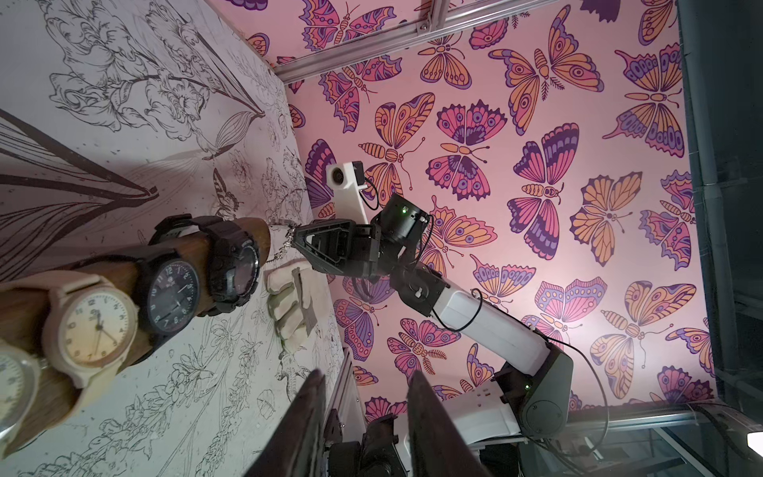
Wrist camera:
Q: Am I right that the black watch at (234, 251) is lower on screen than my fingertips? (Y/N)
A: N.
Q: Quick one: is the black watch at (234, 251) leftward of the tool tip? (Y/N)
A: Y
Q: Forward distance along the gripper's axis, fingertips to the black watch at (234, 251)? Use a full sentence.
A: Measured along the approach axis, the fingertips are short of the black watch at (234, 251) by 10.7 cm.
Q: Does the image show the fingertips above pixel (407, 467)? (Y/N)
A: Y.
